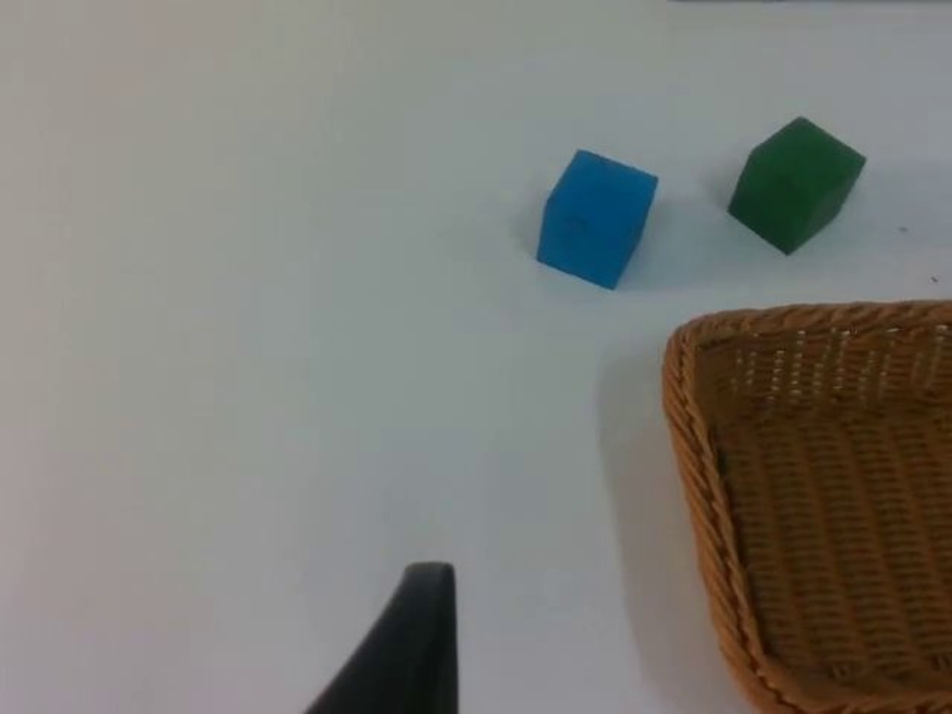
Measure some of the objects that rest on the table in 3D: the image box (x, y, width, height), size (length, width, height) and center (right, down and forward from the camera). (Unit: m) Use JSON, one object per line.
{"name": "blue cube", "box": [537, 150, 120, 139], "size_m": [0.053, 0.050, 0.049], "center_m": [0.070, -0.074, 0.522]}
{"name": "green cube", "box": [729, 118, 137, 136], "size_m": [0.053, 0.049, 0.051], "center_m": [0.187, -0.096, 0.541]}

